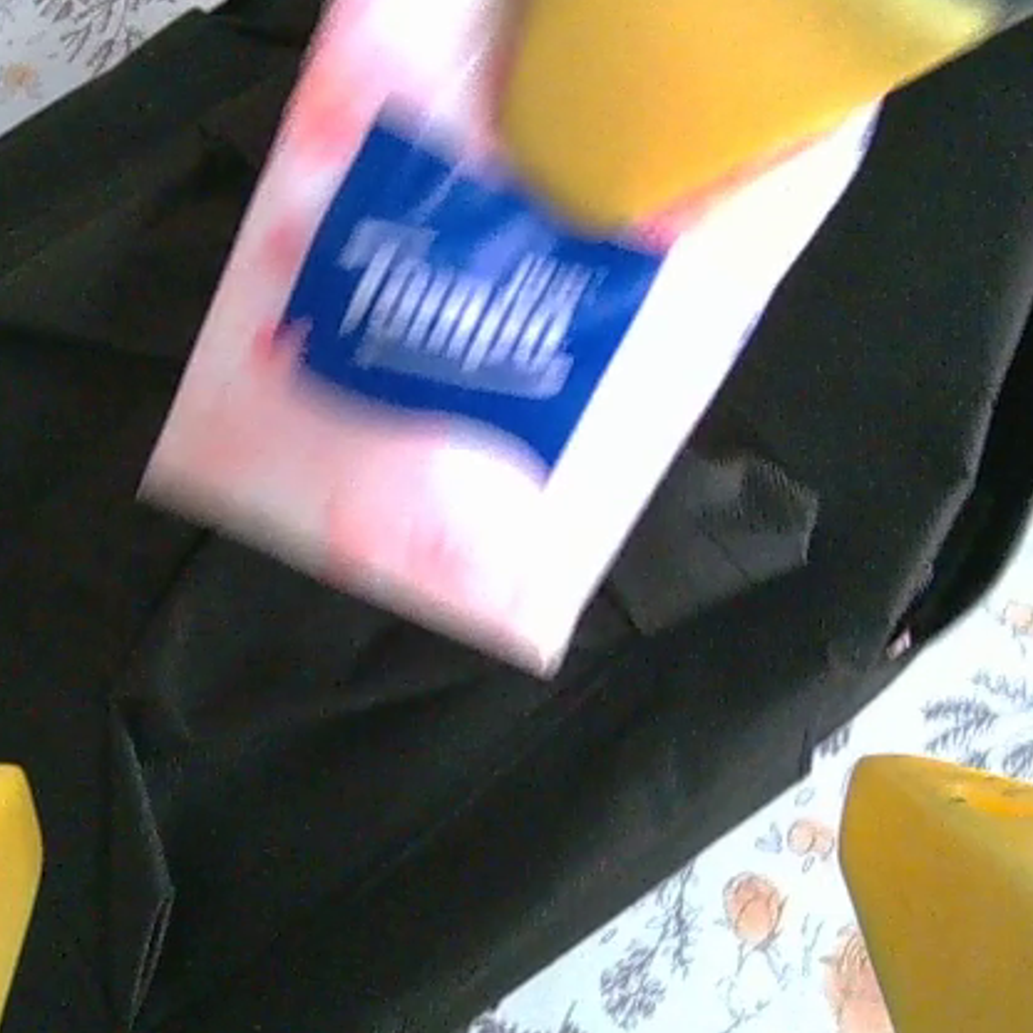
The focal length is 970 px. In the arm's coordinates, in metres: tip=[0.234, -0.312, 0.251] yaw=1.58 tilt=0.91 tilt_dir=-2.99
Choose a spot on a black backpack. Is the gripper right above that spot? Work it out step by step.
Black backpack: pixel (329, 823)
Spot straight below the gripper: (535, 856)
Error right in the picture ≈ -0.042 m
Error up in the picture ≈ 0.006 m
Picture right, in the arm's axes = (cos(yaw), sin(yaw)) = (cos(1.58), sin(1.58)) = (-0.009, 1.000)
Picture up, in the arm's axes = (-sin(yaw), cos(yaw)) = (-1.000, -0.009)
Move = error right · picture right + error up · picture up = -0.042 · (-0.009, 1.000) + 0.006 · (-1.000, -0.009) = (-0.006, -0.042) m
Target = tip + move = (0.234, -0.312) + (-0.006, -0.042) = (0.228, -0.354) m
Distance to move = √((-0.006)² + (-0.042)²) = 0.042 m
Lined up (within 0.02 m)? 0.042 ≥ 0.02, so no
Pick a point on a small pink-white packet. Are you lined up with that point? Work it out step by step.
Small pink-white packet: pixel (445, 388)
Spot straight below the gripper: (535, 856)
Error right in the picture ≈ 0.004 m
Error up in the picture ≈ 0.038 m
Picture right, in the arm's axes = (cos(yaw), sin(yaw)) = (cos(1.58), sin(1.58)) = (-0.009, 1.000)
Picture up, in the arm's axes = (-sin(yaw), cos(yaw)) = (-1.000, -0.009)
Move = error right · picture right + error up · picture up = 0.004 · (-0.009, 1.000) + 0.038 · (-1.000, -0.009) = (-0.038, 0.004) m
Target = tip + move = (0.234, -0.312) + (-0.038, 0.004) = (0.196, -0.308) m
Distance to move = √((-0.038)² + 0.004²) = 0.038 m
Lined up (within 0.02 m)? 0.038 ≥ 0.02, so no
